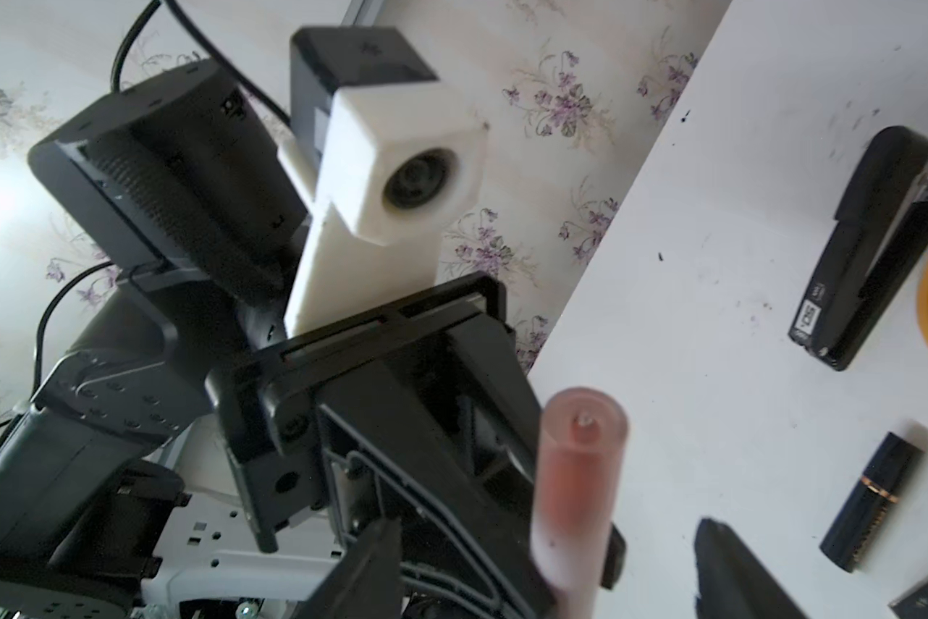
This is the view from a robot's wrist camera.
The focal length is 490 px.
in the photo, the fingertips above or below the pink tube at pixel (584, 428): below
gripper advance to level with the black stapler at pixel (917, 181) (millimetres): 246
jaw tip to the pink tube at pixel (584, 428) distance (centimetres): 2
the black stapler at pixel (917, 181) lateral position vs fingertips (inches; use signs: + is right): 10
